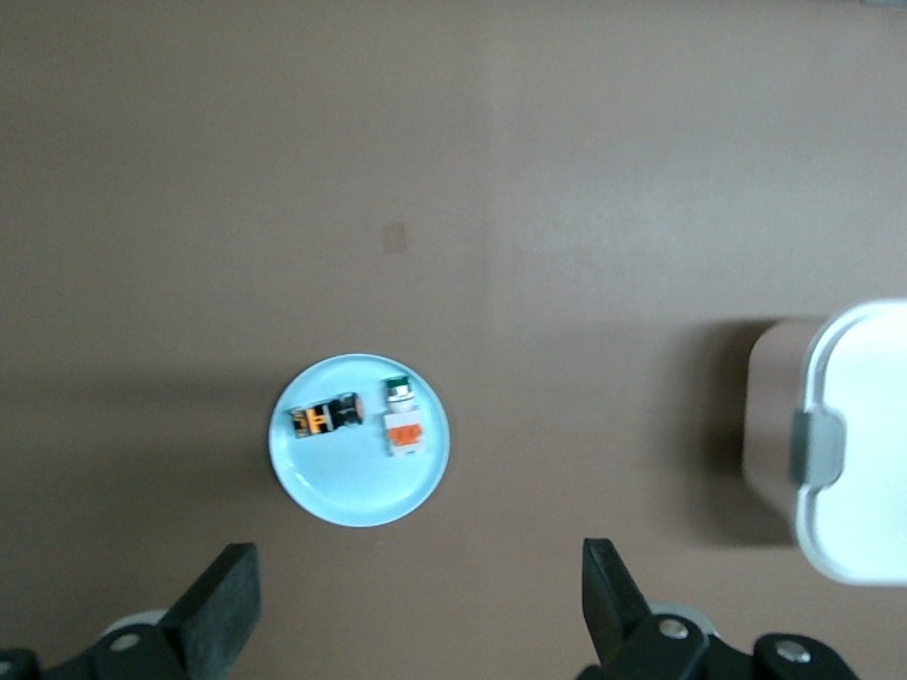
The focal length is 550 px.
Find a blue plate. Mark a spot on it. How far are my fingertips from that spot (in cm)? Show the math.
Where the fingertips would meet: at (423, 553), depth: about 16.4 cm
Blue plate: at (342, 473), depth: about 58.5 cm
Forward = object depth - fingertip depth = 58.5 - 16.4 = 42.1 cm
Right of the fingertips: about -11.3 cm
Down from the fingertips: about 7.4 cm
Distance = sqrt(forward^2 + right^2 + down^2) = sqrt(42.1^2 + (-11.3)^2 + 7.4^2) = 44.2 cm
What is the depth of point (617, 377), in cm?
59.0
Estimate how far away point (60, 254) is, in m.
0.56
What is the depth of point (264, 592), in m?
0.60
